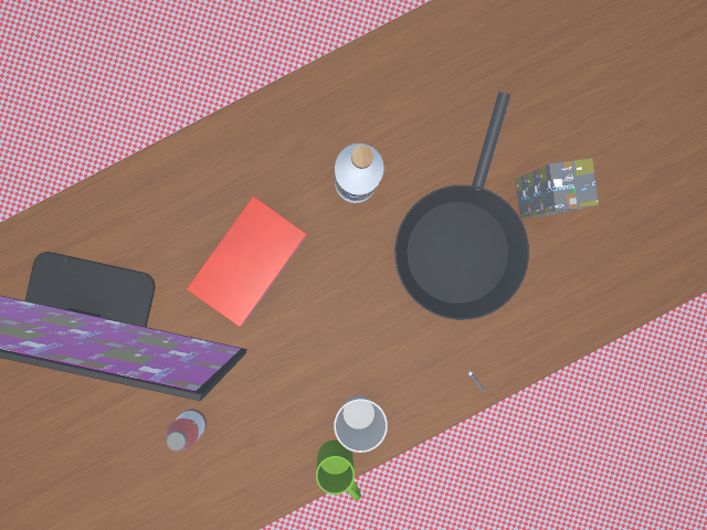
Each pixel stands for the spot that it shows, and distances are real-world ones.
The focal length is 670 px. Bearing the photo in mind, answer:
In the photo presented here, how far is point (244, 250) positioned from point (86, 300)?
30.6 centimetres

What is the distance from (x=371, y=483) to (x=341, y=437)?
1.12m

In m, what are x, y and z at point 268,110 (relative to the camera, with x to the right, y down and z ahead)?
(-0.154, -0.280, 1.210)

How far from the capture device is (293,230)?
1.16 metres

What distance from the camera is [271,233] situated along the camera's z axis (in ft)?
3.79

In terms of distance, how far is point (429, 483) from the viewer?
7.142ft

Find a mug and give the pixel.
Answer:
[336, 469]

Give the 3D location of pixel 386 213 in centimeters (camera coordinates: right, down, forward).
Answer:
(6.0, -9.4, 121.7)

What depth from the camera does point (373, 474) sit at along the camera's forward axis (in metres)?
2.17

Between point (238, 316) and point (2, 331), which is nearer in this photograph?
point (2, 331)

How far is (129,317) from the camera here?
3.922 ft

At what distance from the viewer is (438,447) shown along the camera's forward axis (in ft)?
7.14

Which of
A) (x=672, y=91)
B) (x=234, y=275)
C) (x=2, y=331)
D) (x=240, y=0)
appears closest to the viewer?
(x=2, y=331)

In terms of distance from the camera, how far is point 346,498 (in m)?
2.17

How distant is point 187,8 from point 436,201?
136.8 cm

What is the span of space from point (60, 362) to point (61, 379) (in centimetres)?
51.6

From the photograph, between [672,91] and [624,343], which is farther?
[624,343]

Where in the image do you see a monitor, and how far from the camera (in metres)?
[104,337], 0.939 metres

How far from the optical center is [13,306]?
3.363 feet

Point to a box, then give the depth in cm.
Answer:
[246, 262], 115.5 cm
